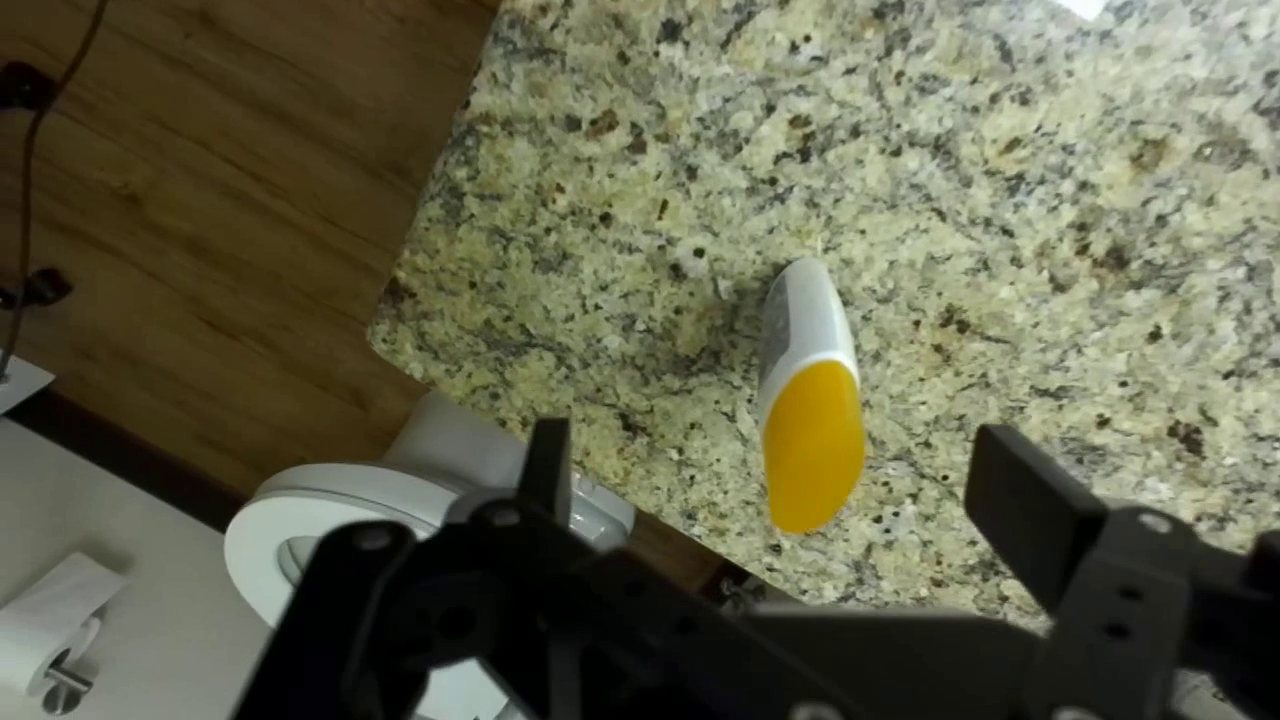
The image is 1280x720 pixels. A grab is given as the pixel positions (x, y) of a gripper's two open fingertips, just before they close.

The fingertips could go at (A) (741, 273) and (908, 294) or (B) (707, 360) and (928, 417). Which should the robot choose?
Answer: B

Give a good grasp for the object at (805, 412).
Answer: [[727, 396], [886, 433]]

